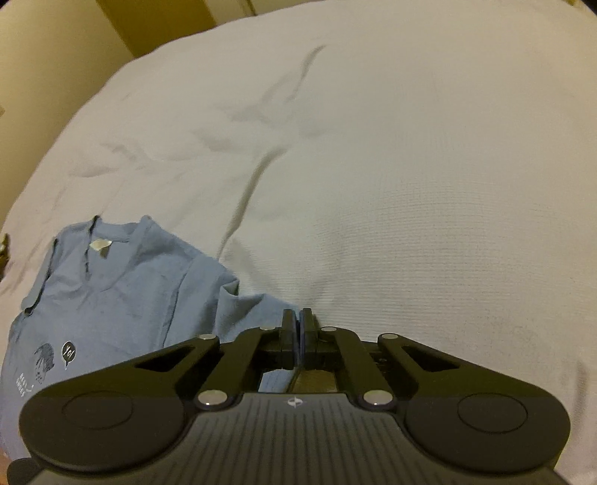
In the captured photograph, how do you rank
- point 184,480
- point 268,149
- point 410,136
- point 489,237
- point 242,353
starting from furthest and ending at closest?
1. point 268,149
2. point 410,136
3. point 489,237
4. point 242,353
5. point 184,480

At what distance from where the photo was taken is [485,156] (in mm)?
165

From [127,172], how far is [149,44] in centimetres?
235.9

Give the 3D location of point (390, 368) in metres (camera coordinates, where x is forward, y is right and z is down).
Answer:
(0.074, 0.028, 0.034)

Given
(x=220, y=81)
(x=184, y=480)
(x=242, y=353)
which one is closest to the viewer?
(x=184, y=480)

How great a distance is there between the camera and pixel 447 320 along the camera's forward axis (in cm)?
15.4

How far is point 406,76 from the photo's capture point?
239 millimetres

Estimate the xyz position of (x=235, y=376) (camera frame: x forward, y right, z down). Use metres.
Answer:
(0.064, -0.015, 0.031)

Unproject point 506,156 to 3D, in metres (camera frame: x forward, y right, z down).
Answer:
(0.156, 0.160, -0.074)

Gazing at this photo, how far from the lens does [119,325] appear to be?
0.246 m

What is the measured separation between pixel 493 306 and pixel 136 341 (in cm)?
29.9

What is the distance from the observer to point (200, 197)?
31.5 centimetres

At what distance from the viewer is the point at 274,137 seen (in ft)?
1.073

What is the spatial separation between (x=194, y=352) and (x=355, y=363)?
4.6 centimetres

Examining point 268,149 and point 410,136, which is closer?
point 410,136

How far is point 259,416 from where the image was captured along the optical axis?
49 millimetres

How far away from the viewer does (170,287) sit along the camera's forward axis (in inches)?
9.53

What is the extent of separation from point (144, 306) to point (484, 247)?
0.293 meters

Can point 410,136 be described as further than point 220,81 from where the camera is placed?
No

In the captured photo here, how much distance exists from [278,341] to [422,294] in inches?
4.54

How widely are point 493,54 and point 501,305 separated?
27.3cm

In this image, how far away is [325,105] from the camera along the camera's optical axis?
310 mm

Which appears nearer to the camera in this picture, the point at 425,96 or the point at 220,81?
the point at 425,96
